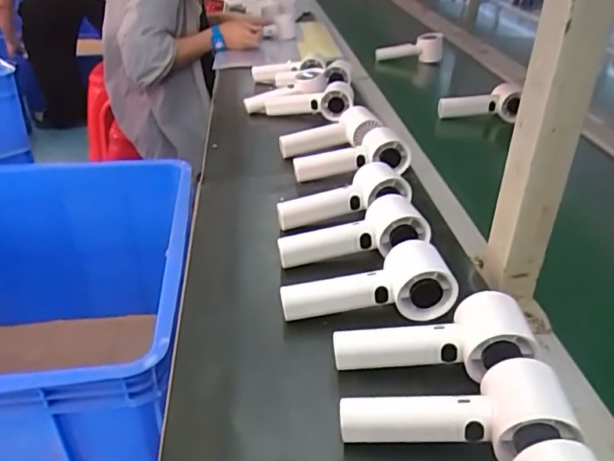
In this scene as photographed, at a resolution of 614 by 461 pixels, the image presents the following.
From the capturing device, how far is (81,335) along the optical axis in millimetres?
1111

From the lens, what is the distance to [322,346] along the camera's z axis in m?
0.486

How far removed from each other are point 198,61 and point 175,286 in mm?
1119

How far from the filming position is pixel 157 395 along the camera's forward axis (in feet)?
1.830

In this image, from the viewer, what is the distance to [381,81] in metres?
1.438

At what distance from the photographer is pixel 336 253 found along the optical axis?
22.99 inches

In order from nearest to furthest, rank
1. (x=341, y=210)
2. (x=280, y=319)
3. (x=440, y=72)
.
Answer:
1. (x=280, y=319)
2. (x=341, y=210)
3. (x=440, y=72)

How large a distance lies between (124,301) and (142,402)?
55.2 cm

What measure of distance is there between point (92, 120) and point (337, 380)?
8.040 feet

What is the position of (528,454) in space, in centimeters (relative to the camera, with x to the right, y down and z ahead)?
(13.8, 13.9, 33.4)

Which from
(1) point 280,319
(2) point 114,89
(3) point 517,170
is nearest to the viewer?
(3) point 517,170

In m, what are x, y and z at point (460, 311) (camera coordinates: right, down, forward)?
(0.129, 0.068, 0.450)

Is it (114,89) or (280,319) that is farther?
(114,89)

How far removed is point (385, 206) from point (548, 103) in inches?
8.86

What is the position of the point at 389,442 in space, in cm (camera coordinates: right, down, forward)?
(5.9, 15.1, 38.3)

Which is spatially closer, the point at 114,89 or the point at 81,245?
the point at 81,245

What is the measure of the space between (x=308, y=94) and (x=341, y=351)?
67.4 centimetres

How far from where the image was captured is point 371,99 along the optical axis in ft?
3.526

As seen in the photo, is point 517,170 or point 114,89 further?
point 114,89

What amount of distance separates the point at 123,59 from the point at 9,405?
45.60 inches

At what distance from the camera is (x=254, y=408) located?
1.377 ft

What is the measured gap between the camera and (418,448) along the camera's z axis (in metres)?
0.385

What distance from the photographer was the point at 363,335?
44.2 cm
